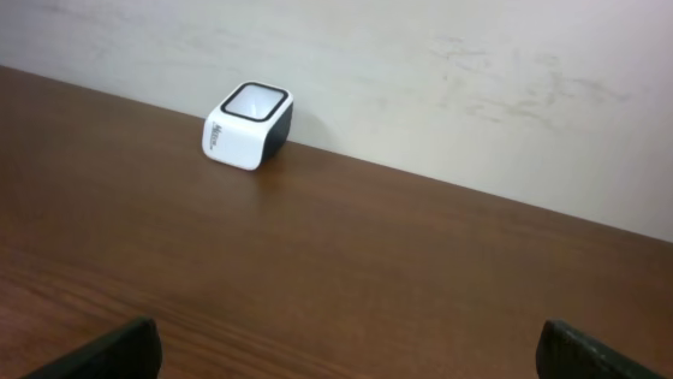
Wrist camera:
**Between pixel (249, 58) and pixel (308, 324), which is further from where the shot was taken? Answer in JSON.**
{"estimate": "pixel (249, 58)"}

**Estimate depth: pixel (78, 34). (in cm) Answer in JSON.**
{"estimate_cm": 68.4}

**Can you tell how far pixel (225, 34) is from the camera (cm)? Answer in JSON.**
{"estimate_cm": 61.9}

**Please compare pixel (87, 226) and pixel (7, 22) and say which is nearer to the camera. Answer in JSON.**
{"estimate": "pixel (87, 226)"}

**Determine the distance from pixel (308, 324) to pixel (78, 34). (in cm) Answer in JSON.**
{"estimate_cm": 67.3}

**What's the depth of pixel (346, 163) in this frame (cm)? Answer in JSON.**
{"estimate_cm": 62.0}

